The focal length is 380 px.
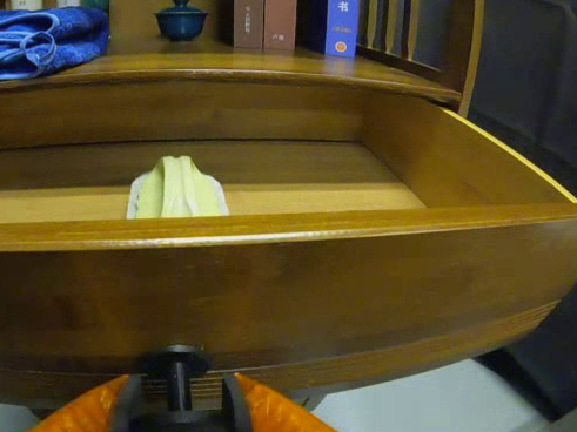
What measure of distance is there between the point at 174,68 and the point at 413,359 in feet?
0.850

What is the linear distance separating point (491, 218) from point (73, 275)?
6.02 inches

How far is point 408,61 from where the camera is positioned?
382 mm

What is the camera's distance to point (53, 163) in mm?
335

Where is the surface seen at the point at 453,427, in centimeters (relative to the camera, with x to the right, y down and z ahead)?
(42.7, 53.8, 70.5)

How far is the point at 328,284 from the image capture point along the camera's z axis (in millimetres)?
128

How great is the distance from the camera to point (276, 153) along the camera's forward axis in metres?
0.413

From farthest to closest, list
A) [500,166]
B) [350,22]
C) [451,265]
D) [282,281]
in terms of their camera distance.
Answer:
[350,22]
[500,166]
[451,265]
[282,281]

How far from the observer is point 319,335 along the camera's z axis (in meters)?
0.144

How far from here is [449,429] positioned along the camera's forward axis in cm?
70.2

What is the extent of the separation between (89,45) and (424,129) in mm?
325

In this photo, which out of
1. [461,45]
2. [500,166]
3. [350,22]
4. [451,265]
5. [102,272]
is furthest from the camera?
[350,22]

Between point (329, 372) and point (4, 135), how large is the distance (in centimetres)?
42.5

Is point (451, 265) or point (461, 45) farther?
point (461, 45)

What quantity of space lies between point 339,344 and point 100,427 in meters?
0.099

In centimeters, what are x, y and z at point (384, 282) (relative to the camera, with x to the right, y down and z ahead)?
(3.6, 2.7, 13.6)

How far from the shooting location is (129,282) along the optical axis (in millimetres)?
106

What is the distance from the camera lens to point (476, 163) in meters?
0.286

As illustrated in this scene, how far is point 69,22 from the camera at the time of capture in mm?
238

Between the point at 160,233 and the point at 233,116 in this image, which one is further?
the point at 233,116

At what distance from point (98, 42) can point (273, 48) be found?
203mm

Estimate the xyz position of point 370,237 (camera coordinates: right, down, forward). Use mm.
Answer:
(27, 8, 121)

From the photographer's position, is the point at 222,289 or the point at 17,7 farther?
the point at 17,7
